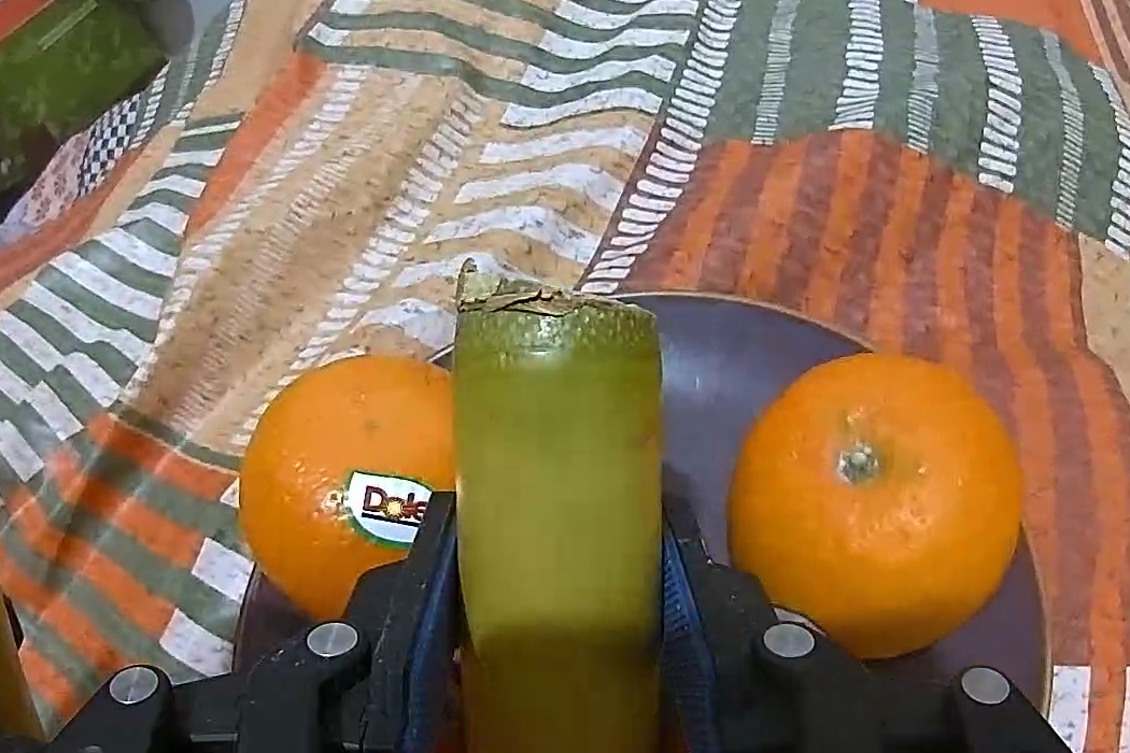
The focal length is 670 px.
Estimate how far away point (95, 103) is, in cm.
108.9
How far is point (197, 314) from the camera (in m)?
0.217
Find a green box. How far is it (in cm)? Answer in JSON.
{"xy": [32, 82], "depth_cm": 92.8}
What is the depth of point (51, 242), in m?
0.330
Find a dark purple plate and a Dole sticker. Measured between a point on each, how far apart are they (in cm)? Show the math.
Dark purple plate: at (988, 650), depth ≈ 11.0 cm
Dole sticker: at (389, 510), depth ≈ 12.2 cm
Difference in the image plane ≈ 12.9 cm
Depth difference = 12.2 - 11.0 = 1.2 cm
Distance = sqrt(difference in the image plane^2 + depth difference^2) = sqrt(12.9^2 + 1.2^2) = 13.0 cm
